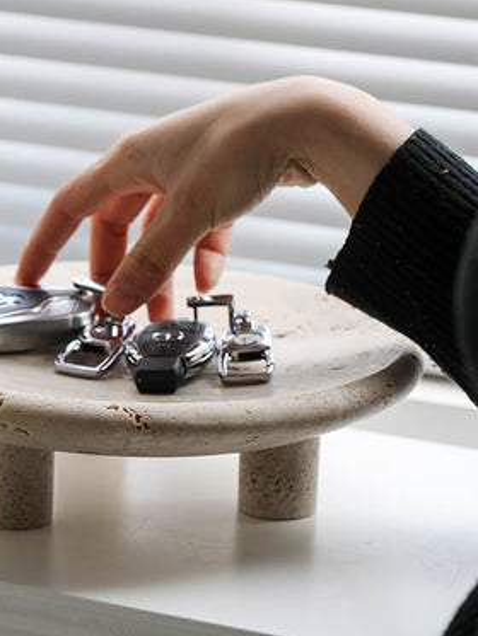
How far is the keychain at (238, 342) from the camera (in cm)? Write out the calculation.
Edge pixels: (216, 293), (256, 384)
Physical span ≈ 5.2 cm
Span in pixels = √((256 − 216)² + (384 − 293)²) = 99 px
Focal length ≈ 2410 px
Depth = focal length × physical span / span in pixels = 2410 × 5.2 / 99 = 126.6 cm
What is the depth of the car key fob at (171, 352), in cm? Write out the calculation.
Edge pixels: (126, 349), (216, 349)
Physical span ≈ 4.8 cm
Span in pixels = 216 − 126 = 90 px
Depth = focal length × physical span / span in pixels = 2410 × 4.8 / 90 = 128.5 cm
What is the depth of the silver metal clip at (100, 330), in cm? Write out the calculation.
Edge pixels: (95, 282), (73, 377)
Physical span ≈ 5.2 cm
Span in pixels = √((95 − 73)² + (377 − 282)²) = 98 px
Depth = focal length × physical span / span in pixels = 2410 × 5.2 / 98 = 127.9 cm
